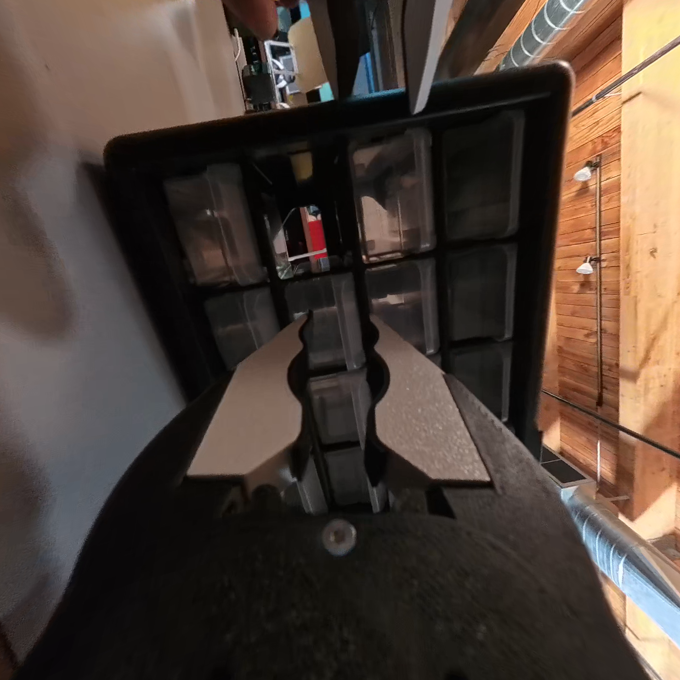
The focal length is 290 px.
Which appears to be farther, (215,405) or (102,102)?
(102,102)

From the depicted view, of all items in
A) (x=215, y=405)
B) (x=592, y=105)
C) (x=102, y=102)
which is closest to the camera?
(x=215, y=405)

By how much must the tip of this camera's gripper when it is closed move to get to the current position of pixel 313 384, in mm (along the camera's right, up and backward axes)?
(-16, -41, -22)

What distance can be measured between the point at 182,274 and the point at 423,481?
145mm

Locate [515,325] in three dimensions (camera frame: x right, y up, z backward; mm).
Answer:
(107, 9, -173)

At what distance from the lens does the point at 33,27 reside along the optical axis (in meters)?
0.108

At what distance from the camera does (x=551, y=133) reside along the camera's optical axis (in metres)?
0.132

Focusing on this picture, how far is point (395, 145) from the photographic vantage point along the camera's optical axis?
0.451ft

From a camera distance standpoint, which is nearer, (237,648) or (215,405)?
(237,648)

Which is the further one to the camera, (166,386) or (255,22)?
(166,386)

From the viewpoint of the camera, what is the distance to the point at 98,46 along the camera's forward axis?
14.4cm

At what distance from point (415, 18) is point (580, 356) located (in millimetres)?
4078

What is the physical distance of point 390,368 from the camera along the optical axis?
0.314 feet

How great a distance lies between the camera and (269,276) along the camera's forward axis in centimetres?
15.3

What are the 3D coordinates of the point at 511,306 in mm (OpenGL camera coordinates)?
(102, 20, -170)

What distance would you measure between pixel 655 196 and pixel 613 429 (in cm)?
221.1

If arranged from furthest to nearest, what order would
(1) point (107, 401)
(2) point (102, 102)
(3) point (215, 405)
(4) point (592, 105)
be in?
(4) point (592, 105) → (2) point (102, 102) → (1) point (107, 401) → (3) point (215, 405)

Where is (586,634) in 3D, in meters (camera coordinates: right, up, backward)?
(0.036, -0.043, -0.041)

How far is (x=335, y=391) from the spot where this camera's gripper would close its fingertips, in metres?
0.052

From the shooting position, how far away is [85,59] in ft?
0.435

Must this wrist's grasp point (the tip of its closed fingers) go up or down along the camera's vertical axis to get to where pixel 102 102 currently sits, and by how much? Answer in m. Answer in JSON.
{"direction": "up", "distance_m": 0.101}

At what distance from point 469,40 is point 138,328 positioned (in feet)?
14.119

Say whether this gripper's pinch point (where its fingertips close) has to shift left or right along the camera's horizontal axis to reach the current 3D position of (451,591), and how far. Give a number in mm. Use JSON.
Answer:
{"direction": "right", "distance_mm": 17}

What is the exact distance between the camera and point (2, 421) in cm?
7.6

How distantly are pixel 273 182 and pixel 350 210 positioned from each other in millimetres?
54

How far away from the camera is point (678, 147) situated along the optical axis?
197.5 cm

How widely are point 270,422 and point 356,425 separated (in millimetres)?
119
